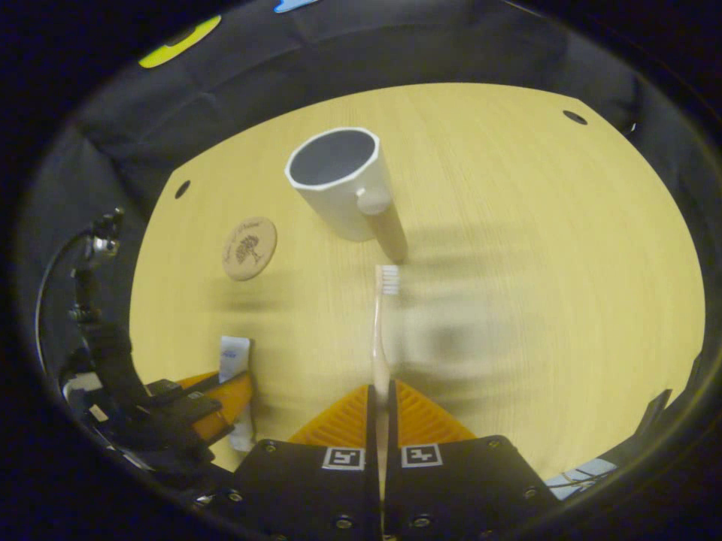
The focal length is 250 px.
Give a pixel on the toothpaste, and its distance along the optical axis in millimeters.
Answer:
[234,361], 227 millimeters

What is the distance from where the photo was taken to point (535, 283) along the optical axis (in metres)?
0.186

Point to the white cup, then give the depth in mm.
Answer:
(337, 184), 161 mm

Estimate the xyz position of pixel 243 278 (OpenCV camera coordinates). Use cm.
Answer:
(-15.0, 1.0, 28.2)

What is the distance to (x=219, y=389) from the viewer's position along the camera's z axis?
0.176m

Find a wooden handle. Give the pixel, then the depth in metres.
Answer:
(386, 229), 0.154 metres

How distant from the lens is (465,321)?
19.6cm

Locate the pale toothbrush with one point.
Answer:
(381,369)

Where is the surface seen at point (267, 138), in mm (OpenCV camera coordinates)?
(-184, -285, 373)

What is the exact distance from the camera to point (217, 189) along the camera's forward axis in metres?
0.362

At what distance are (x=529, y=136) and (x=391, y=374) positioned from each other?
395 millimetres

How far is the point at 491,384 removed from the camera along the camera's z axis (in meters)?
0.170

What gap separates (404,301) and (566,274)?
172 mm

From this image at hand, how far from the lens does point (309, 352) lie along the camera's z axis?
0.230 metres

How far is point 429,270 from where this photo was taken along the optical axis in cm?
22.1

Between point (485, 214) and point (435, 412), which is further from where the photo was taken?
point (485, 214)

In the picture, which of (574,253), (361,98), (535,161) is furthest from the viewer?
(361,98)

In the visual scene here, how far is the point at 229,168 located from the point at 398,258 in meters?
0.394

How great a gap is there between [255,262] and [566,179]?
417 millimetres

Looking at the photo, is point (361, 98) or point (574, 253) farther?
point (361, 98)

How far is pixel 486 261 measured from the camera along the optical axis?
0.206m
